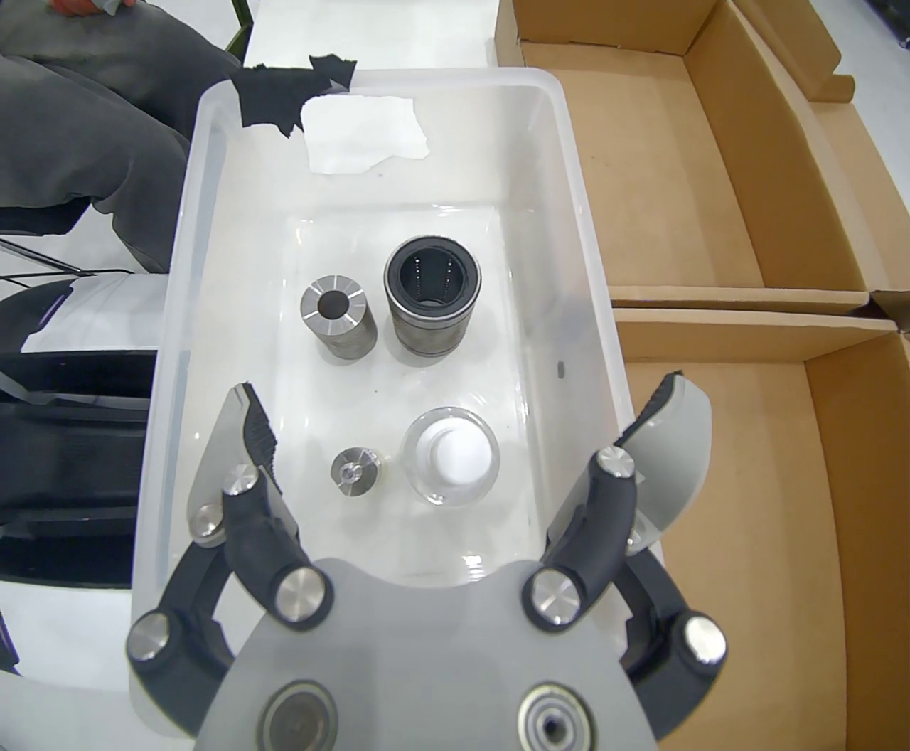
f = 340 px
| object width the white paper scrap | 4.4cm |
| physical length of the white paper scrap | 7.2cm |
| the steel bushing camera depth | 20.2cm |
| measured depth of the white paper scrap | 21.0cm |
